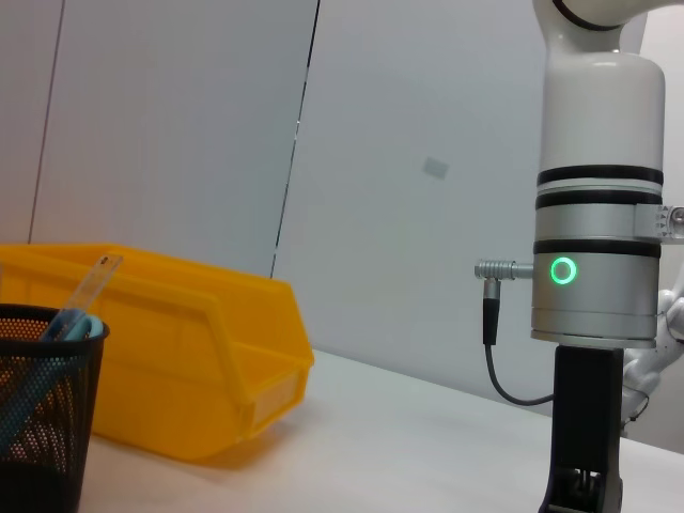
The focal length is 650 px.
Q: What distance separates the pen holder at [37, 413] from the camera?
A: 0.328 m.
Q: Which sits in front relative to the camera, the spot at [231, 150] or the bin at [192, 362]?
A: The bin at [192, 362].
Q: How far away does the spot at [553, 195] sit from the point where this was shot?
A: 0.354 m.
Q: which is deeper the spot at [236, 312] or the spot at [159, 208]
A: The spot at [159, 208].
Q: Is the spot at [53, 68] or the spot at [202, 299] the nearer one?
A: The spot at [202, 299].
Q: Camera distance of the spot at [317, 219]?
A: 0.889 m.
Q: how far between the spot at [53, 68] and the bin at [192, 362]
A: 0.266 m.
